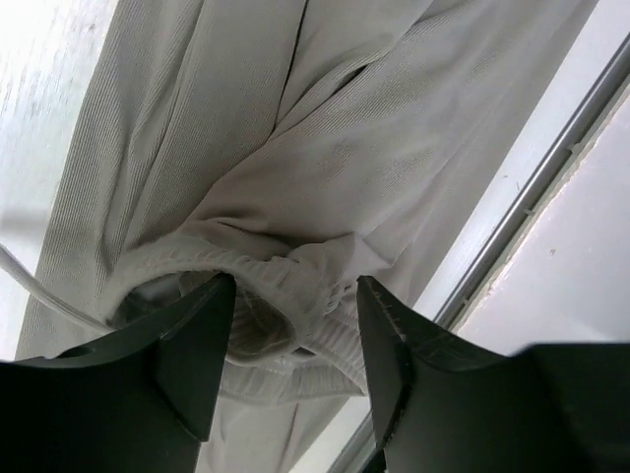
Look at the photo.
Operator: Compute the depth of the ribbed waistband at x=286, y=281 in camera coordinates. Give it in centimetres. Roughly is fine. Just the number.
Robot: 19
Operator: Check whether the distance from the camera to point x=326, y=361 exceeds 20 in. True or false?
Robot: False
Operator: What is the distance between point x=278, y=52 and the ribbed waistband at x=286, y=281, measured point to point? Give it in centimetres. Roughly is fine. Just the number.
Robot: 11
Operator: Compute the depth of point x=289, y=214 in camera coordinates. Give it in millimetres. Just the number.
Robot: 211
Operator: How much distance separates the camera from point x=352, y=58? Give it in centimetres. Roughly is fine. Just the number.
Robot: 19
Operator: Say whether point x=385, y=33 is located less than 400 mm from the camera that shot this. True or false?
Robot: True
